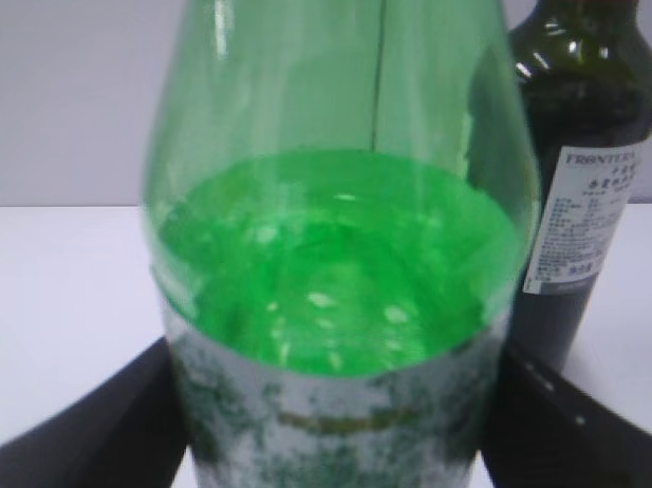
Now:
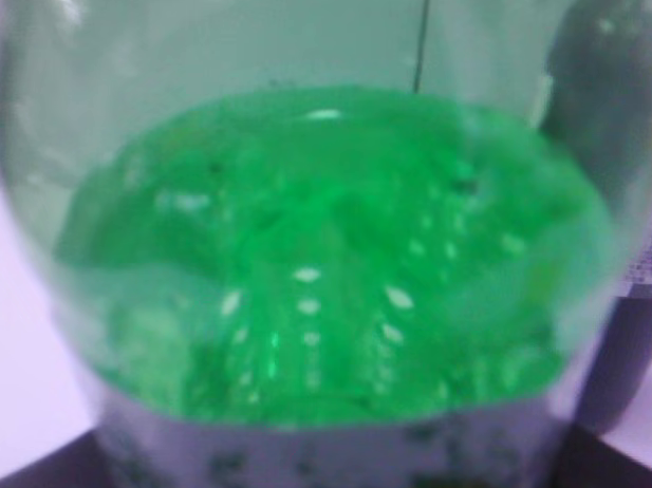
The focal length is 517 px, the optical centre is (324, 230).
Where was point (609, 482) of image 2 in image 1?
on the gripper
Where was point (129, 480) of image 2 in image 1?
on the gripper
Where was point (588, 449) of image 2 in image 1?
on the gripper
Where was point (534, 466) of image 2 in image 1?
on the gripper
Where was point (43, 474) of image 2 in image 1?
on the gripper
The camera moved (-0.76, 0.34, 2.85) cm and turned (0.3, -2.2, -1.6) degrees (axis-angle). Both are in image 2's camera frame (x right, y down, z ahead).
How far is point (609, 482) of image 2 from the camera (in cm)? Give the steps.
Match in image 1: it moves with the camera, so can't triangulate
Estimated depth ≈ 6.3 cm
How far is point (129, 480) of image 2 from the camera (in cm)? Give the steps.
Match in image 1: it moves with the camera, so can't triangulate
Estimated depth ≈ 6.7 cm
